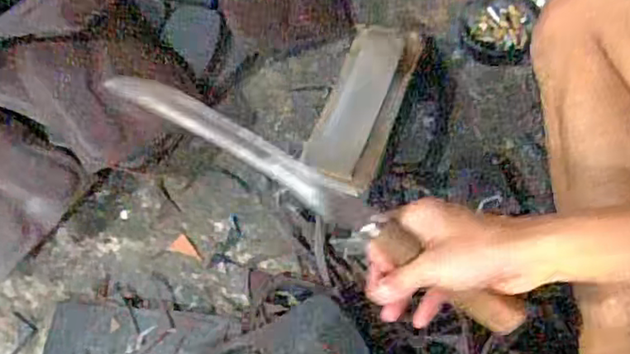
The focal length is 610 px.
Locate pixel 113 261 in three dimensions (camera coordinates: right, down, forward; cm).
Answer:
(-24.3, 10.2, 73.9)

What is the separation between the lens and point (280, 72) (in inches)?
32.22

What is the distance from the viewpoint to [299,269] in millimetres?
694

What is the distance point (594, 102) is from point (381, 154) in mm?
262

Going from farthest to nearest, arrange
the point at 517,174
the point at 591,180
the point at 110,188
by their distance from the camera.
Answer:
1. the point at 110,188
2. the point at 517,174
3. the point at 591,180

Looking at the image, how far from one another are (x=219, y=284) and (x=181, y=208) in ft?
0.36

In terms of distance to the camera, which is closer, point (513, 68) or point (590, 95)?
point (590, 95)

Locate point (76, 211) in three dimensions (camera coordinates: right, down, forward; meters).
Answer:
(-0.296, 0.043, 0.762)

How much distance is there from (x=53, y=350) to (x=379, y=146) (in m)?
0.44

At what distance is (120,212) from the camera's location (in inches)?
30.00

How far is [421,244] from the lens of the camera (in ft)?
1.45

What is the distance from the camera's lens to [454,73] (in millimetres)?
747

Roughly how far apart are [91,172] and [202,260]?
18.7 centimetres

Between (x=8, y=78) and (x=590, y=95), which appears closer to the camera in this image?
(x=590, y=95)

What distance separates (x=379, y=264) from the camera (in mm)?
466

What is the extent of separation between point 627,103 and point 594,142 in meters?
0.04

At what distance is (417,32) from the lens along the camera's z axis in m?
0.78

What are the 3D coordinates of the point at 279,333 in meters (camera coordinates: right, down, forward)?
(-0.038, 0.165, 0.647)

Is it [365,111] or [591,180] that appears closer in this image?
[591,180]

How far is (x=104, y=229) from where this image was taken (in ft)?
2.49

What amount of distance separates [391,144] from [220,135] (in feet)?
1.02

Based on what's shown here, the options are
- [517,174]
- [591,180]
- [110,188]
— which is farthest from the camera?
[110,188]

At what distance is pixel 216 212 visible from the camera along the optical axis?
0.74 m
